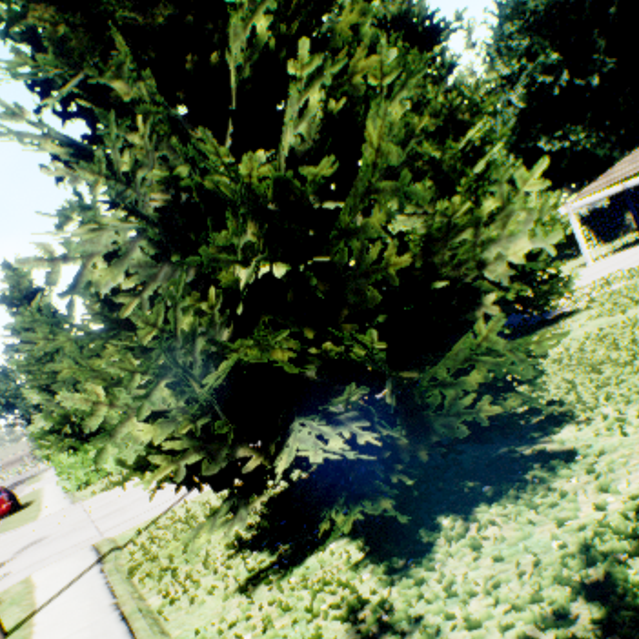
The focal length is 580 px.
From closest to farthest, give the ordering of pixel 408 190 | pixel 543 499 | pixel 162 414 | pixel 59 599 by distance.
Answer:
1. pixel 408 190
2. pixel 162 414
3. pixel 543 499
4. pixel 59 599

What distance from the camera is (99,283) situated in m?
5.20

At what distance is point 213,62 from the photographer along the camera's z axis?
18.1ft

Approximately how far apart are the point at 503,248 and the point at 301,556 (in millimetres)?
4058

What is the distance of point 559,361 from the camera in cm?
1210

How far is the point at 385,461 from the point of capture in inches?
215

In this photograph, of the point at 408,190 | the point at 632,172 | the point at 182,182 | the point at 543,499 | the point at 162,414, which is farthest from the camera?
the point at 632,172

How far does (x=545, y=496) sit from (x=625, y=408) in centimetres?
251

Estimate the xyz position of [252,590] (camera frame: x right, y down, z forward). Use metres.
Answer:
(-0.76, 3.08, 6.17)

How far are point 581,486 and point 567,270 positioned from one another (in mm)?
36894

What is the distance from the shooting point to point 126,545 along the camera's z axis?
35.4ft

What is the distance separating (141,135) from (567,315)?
16.1 m

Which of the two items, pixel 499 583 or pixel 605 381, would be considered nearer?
pixel 499 583

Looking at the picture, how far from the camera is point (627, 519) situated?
484 centimetres

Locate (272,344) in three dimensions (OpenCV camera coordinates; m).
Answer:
(-0.40, 0.23, 4.73)

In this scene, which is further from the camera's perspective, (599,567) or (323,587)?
(323,587)

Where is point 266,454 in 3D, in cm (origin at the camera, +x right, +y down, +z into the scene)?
(-49, 125, 519)

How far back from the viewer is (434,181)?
57.0 feet

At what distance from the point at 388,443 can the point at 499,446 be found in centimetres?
330

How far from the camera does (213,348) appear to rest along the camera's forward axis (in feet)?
16.3

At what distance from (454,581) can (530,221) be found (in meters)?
3.30

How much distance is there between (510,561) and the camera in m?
4.83

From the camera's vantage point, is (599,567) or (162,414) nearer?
(599,567)
